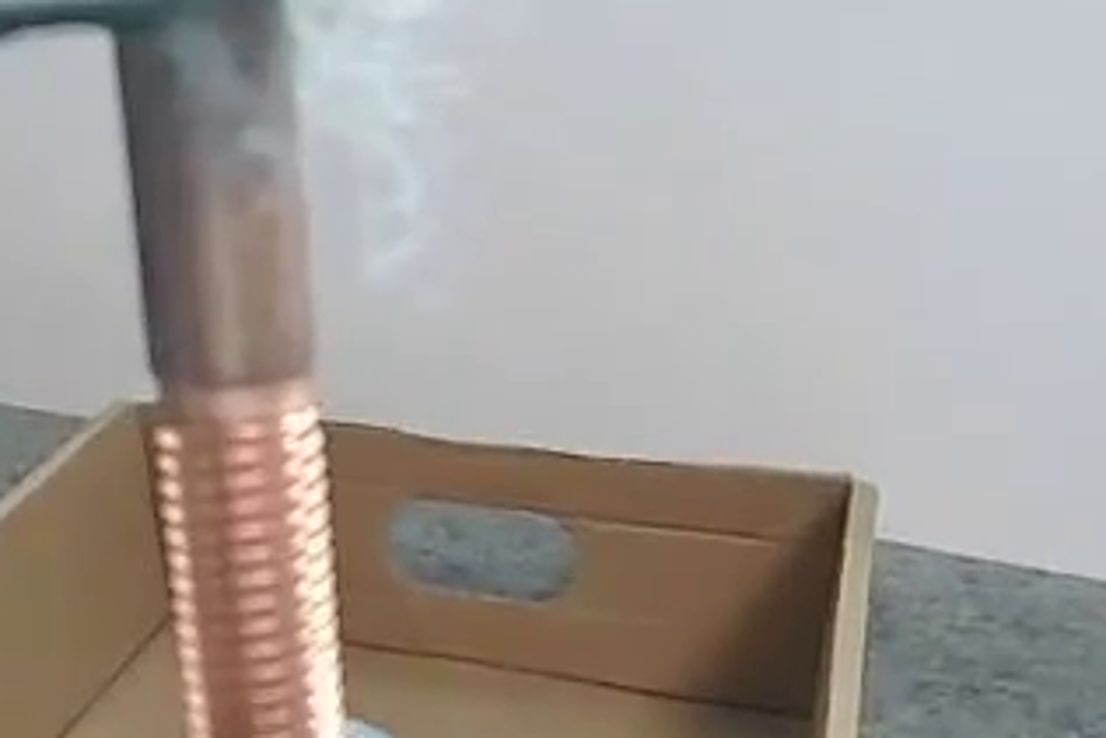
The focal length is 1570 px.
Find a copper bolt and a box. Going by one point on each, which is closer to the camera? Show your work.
Copper bolt: pixel (243, 491), depth ≈ 10.1 cm
Box: pixel (652, 718), depth ≈ 39.0 cm
Compare the depths: 10.1 < 39.0
Closer: copper bolt
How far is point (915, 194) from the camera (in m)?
0.413
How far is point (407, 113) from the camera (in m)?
0.457
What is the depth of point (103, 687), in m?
0.386
